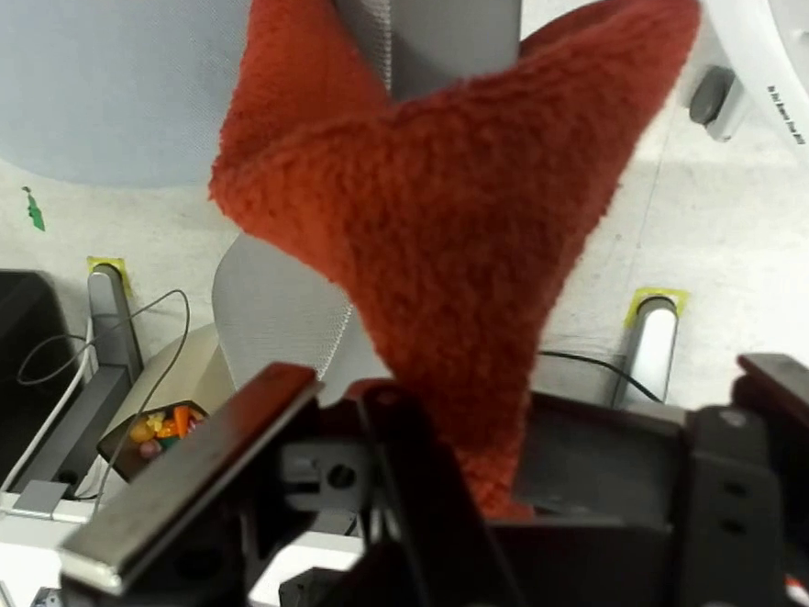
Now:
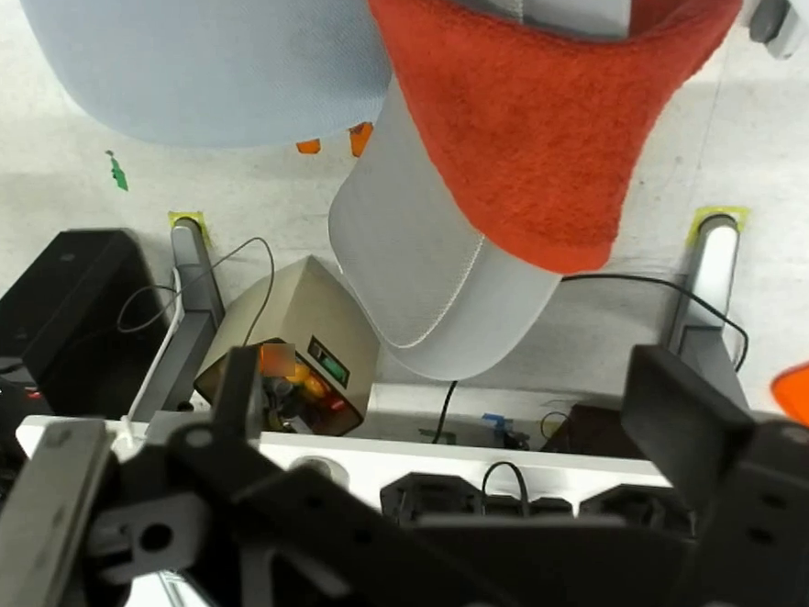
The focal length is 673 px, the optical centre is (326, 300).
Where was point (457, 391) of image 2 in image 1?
hidden
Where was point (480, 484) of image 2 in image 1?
hidden
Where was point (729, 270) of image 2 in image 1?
[668, 354]
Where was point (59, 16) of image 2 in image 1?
out of view
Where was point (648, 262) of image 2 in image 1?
[586, 341]
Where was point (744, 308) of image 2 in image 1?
[682, 395]
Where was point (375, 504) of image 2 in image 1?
[273, 601]
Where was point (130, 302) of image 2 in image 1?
[37, 351]
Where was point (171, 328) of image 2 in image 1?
[73, 383]
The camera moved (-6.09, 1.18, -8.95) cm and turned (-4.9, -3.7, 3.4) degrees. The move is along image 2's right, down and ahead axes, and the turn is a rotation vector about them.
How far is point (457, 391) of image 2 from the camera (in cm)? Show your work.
Same point in image 1: hidden, so can't triangulate
Depth ≈ 165.1 cm
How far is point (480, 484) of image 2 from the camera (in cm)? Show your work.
Same point in image 1: hidden, so can't triangulate
Depth ≈ 84.8 cm
